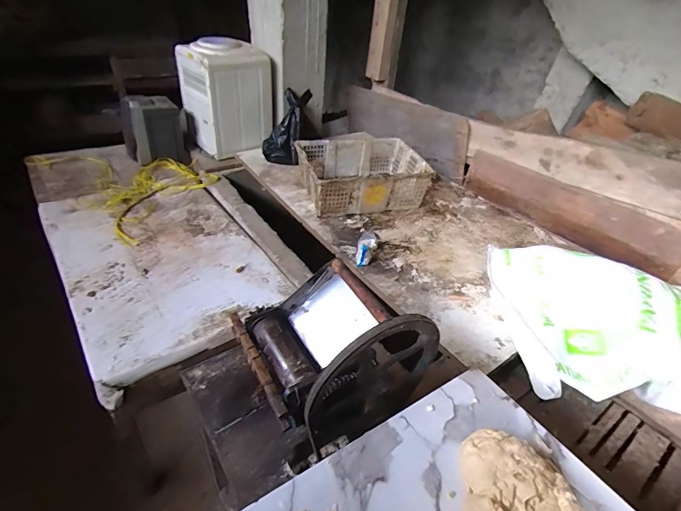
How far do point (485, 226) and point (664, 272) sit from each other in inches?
22.55

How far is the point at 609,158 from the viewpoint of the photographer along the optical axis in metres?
1.261

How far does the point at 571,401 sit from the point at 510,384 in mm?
177

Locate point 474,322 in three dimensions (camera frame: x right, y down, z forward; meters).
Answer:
(0.371, 0.185, 1.044)

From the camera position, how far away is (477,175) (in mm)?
1620

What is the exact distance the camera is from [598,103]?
7.504 feet

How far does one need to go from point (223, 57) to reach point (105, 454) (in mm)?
1562

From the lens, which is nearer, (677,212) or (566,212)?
(677,212)

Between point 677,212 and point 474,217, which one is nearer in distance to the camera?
point 677,212

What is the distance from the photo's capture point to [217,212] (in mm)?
1412

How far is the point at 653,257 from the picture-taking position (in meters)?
1.242

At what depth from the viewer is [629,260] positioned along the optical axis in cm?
129.6

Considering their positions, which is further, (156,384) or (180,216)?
(180,216)

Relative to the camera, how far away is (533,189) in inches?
57.55

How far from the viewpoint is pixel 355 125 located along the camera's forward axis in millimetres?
2152

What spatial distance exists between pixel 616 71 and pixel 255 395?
239.5cm

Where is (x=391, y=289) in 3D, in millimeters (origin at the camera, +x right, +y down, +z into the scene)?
(148, 100, 1106)

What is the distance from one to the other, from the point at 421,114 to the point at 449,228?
648mm

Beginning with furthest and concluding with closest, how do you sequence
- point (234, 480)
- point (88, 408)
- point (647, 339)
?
point (88, 408), point (647, 339), point (234, 480)

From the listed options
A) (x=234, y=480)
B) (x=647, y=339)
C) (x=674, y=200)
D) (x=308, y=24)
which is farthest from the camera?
(x=308, y=24)

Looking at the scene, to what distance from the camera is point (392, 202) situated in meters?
1.448

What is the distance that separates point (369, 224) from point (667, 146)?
4.602 ft

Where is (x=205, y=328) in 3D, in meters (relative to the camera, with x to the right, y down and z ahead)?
(-0.351, 0.190, 0.982)
